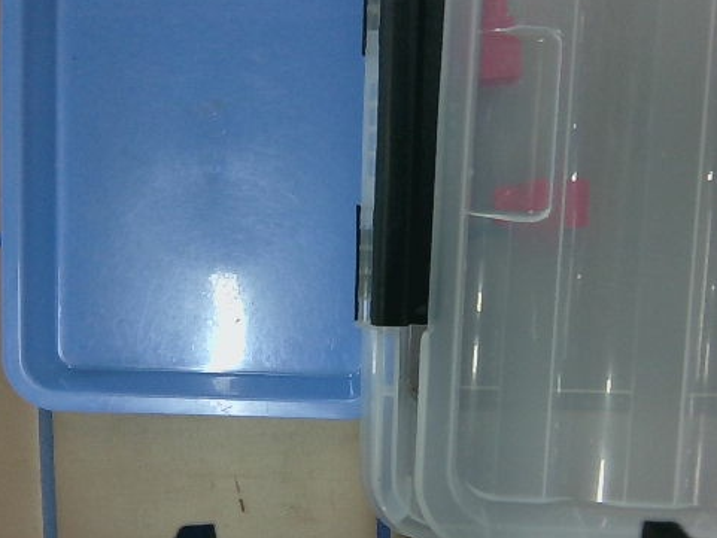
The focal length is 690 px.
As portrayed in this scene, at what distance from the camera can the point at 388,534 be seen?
1.598ft

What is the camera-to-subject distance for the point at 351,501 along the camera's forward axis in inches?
19.15

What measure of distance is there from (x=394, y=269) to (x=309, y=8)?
245 mm

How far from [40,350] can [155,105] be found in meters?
0.183

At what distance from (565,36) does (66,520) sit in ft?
1.481

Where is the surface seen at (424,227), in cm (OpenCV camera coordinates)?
(2.9, -1.8, 30.4)

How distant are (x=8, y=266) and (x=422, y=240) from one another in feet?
0.971

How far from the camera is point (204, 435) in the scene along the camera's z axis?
48.5 centimetres

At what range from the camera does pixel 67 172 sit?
1.561 ft

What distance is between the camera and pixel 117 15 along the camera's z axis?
46.9cm

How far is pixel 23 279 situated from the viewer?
0.457 m

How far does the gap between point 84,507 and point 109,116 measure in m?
0.273

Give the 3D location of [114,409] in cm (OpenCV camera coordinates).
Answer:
(-16.1, 9.3, 46.0)

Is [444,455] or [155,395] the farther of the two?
[155,395]

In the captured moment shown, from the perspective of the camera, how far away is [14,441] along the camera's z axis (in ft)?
1.605

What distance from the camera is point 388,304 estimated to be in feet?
0.987

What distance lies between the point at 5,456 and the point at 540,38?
44.4cm

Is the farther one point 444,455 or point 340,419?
point 340,419

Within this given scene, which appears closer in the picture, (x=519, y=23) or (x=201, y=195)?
(x=519, y=23)

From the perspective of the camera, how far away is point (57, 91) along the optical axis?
0.472 metres

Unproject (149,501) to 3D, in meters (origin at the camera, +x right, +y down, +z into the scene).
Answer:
(-0.147, 0.164, 0.490)
